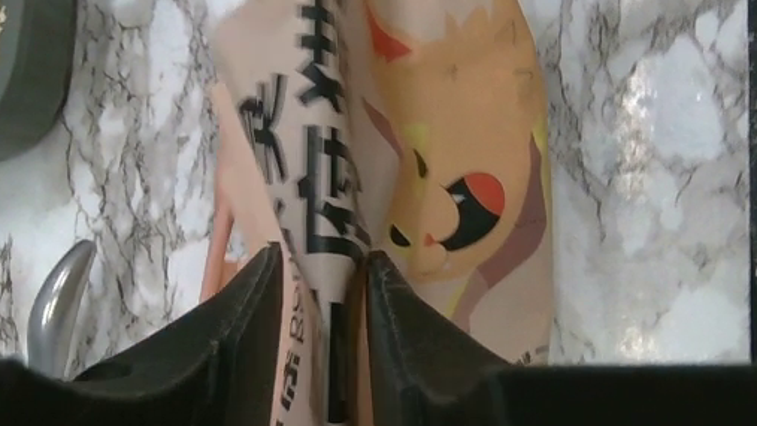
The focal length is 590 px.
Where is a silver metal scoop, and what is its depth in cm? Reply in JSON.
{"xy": [57, 301], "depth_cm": 26.7}
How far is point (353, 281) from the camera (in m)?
0.12
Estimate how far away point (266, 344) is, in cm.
11.2
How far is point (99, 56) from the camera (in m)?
0.34
